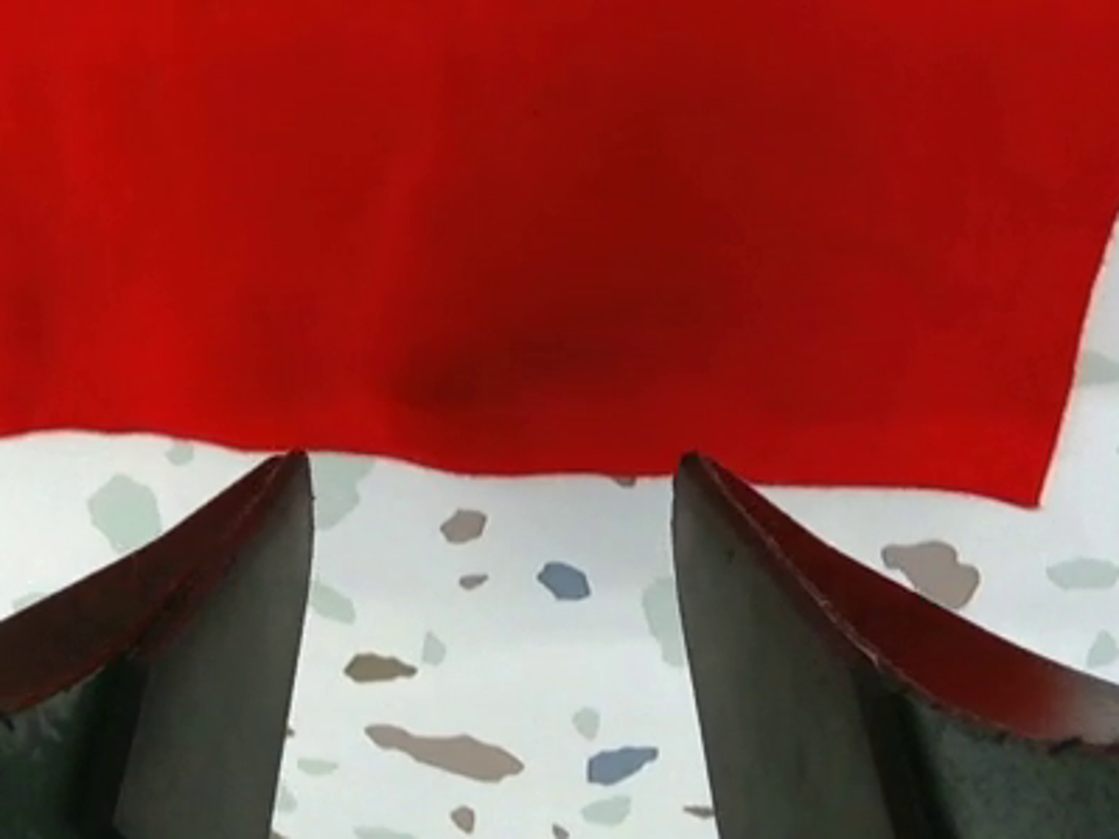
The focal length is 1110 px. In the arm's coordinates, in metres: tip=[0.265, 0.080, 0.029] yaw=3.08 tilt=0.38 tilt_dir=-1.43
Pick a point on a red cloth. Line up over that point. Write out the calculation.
Red cloth: pixel (461, 65)
Going straight down, the gripper lands at: (502, 396)
Error right in the image ≈ -0.005 m
Error up in the image ≈ 0.052 m
Image right, in the arm's axes = (cos(yaw), sin(yaw)) = (cos(3.08), sin(3.08)) = (-0.998, 0.062)
Image up, in the arm's axes = (-sin(yaw), cos(yaw)) = (-0.062, -0.998)
Move = error right · image right + error up · image up = -0.005 · (-0.998, 0.062) + 0.052 · (-0.062, -0.998) = (0.002, -0.052) m
Target = tip + move = (0.265, 0.080) + (0.002, -0.052) = (0.267, 0.028) m
Distance to move = √(0.002² + (-0.052)²) = 0.052 m
Already lined up (within 0.02 m)? 0.052 ≥ 0.02, so no
